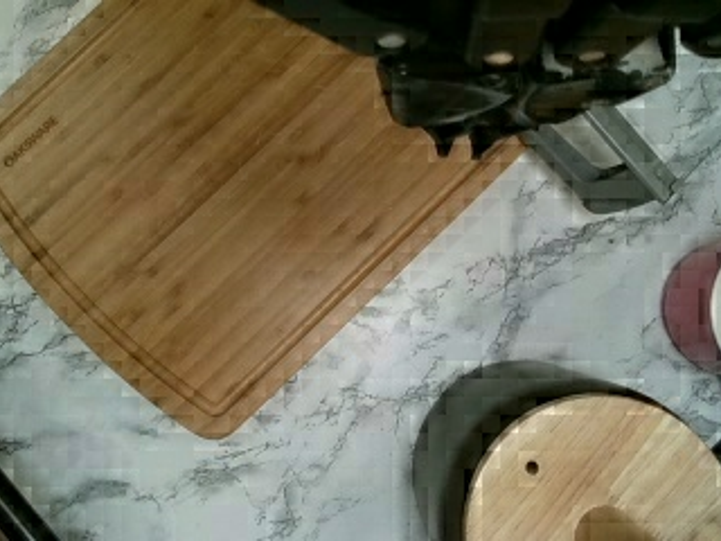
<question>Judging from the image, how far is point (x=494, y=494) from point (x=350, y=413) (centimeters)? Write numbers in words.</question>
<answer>Eighteen centimetres.</answer>
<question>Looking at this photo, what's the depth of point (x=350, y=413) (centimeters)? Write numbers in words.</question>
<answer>Fifty-two centimetres.</answer>
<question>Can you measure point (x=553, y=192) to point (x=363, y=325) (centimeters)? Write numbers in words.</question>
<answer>Eighteen centimetres.</answer>
